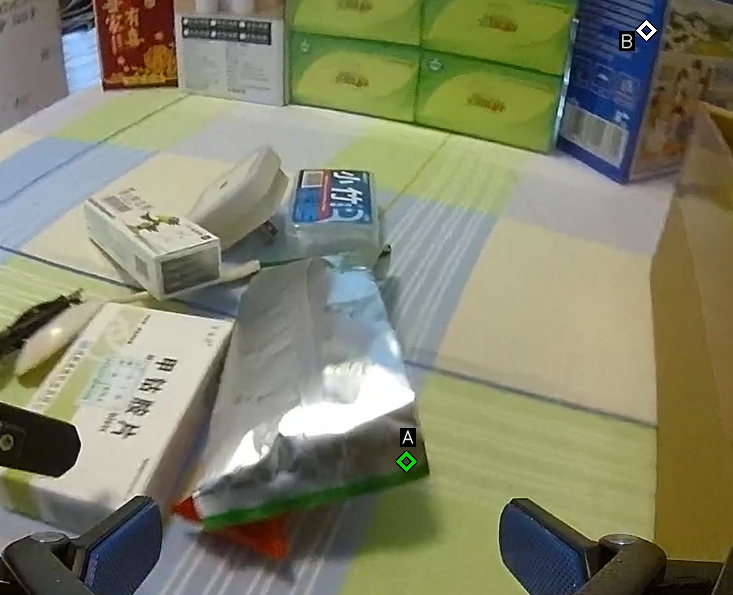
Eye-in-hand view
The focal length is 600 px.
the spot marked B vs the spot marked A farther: spot marked B
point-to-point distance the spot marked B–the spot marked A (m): 0.423
